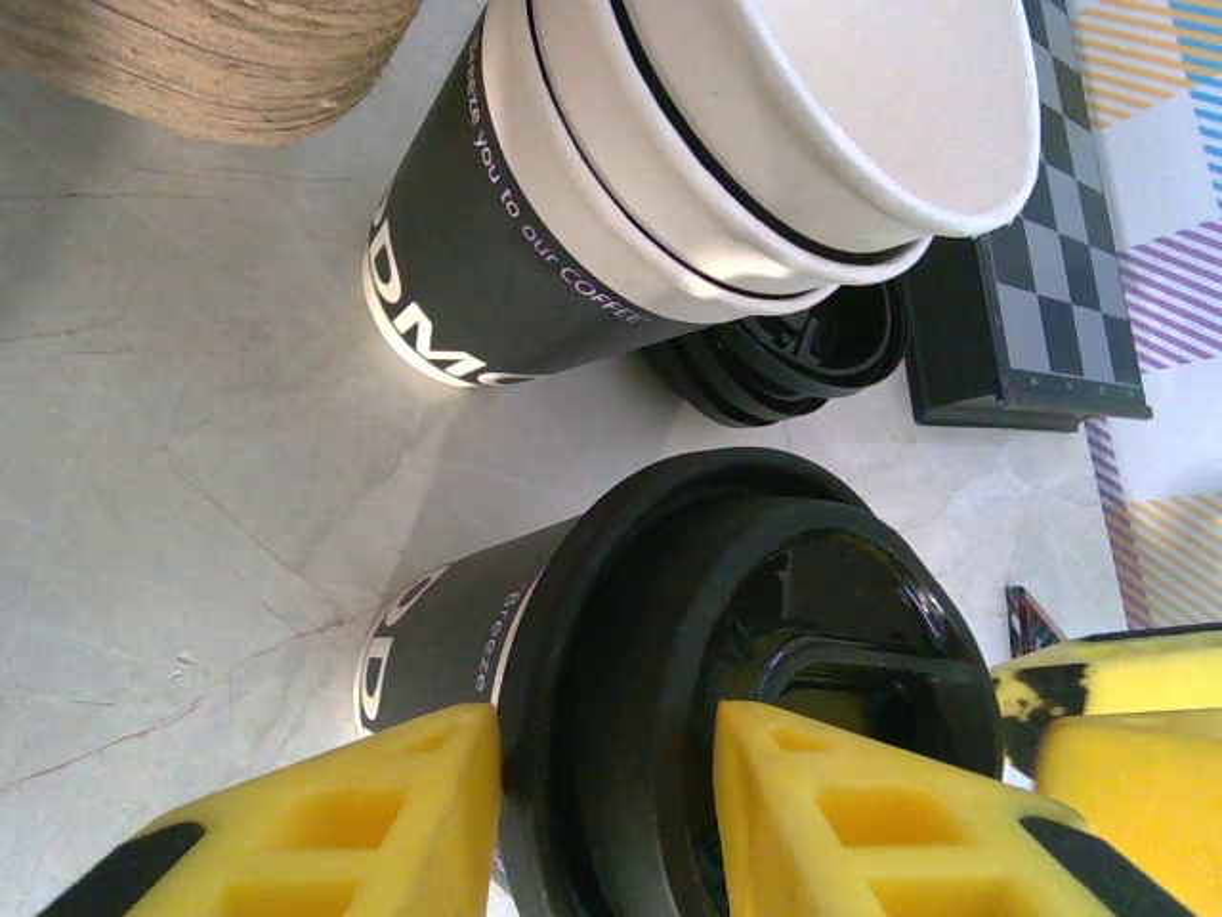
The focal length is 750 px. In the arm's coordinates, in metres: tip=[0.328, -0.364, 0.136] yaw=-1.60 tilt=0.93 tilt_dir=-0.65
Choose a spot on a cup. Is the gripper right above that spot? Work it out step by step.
Cup: at (766, 650)
Going straight down, the gripper lands at: (606, 744)
Gap right in the picture ≈ 0.020 m
Gap up in the picture ≈ 0.012 m
Picture right, in the arm's axes = (cos(yaw), sin(yaw)) = (cos(-1.60), sin(-1.60)) = (-0.029, -1.000)
Picture up, in the arm's axes = (-sin(yaw), cos(yaw)) = (1.000, -0.029)
Move = gap right × picture right + gap up × picture up = 0.020 × (-0.029, -1.000) + 0.012 × (1.000, -0.029) = (0.011, -0.020) m
Goal = tip + move = (0.328, -0.364) + (0.011, -0.020) = (0.339, -0.384) m
Distance to move = √(0.011² + (-0.020)²) = 0.023 m
Lined up (within 0.02 m)? 0.023 ≥ 0.02, so no
